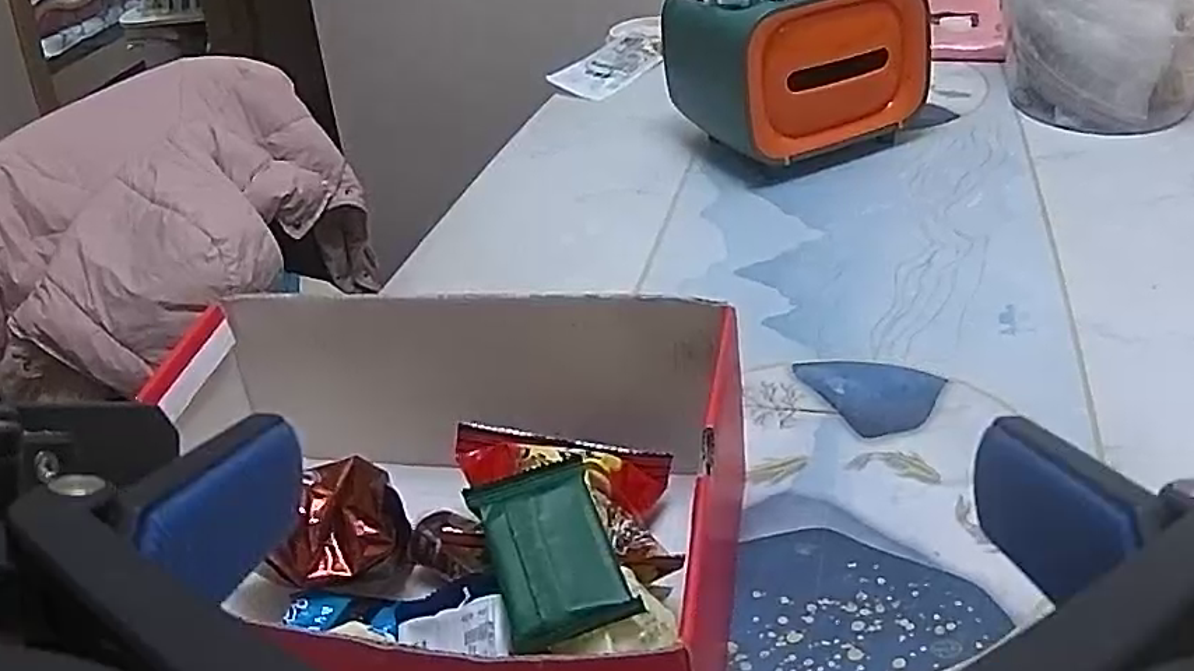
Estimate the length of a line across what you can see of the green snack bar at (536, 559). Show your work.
Actual span ≈ 4.7 cm
Edges: (494, 573), (607, 536)
Span in the image = sqrt((607 - 494)^2 + (573 - 536)^2) = 119 px
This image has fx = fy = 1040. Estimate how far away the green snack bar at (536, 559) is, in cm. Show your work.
Depth = focal length * actual span / span in the image = 1040 * 4.7 / 119 = 41.1 cm
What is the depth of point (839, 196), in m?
0.800
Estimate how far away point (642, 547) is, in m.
0.430
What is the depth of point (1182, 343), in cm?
57.5
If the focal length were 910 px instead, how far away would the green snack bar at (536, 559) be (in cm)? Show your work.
Depth = focal length * actual span / span in the image = 910 * 4.7 / 119 = 35.9 cm
